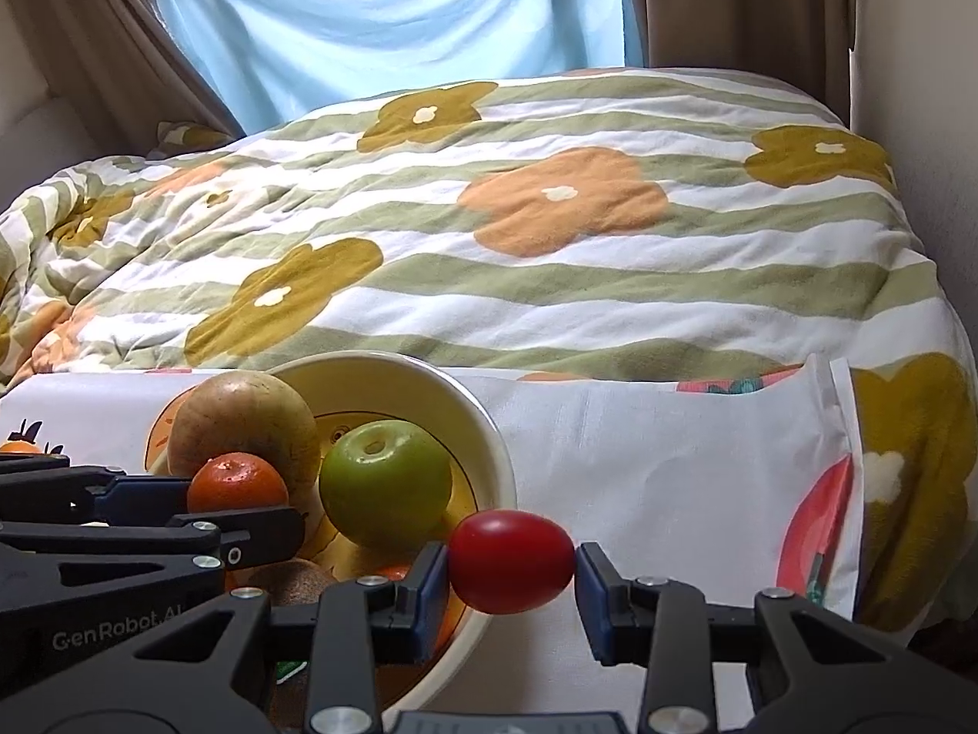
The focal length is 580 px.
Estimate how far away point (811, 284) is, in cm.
53.5
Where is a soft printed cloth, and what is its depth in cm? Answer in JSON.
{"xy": [616, 226], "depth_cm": 68.0}
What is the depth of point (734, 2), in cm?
93.5
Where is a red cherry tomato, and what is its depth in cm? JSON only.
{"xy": [509, 563], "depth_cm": 13.5}
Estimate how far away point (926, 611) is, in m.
0.397
